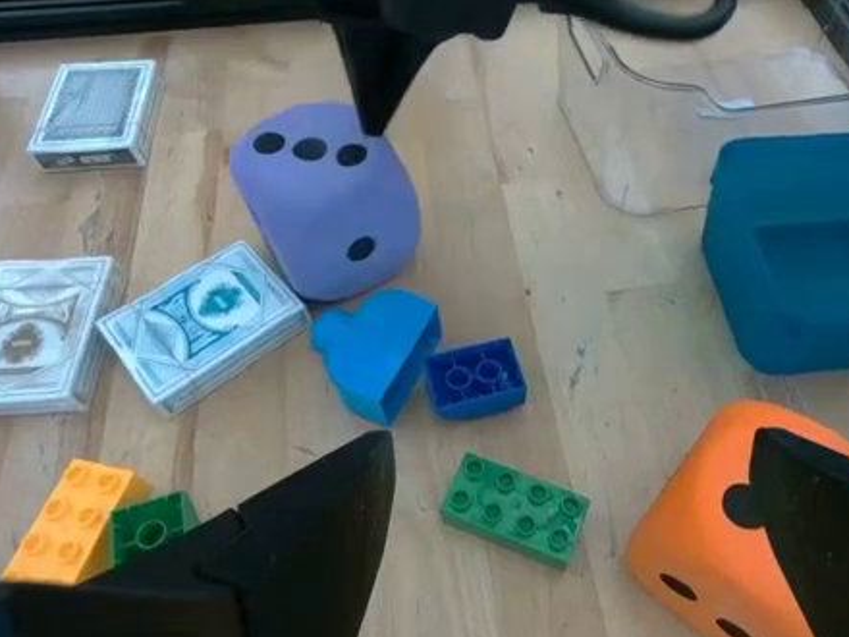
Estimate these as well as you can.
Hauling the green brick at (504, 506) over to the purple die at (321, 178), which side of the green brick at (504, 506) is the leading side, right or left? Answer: left
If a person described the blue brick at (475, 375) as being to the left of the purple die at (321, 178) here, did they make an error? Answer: yes
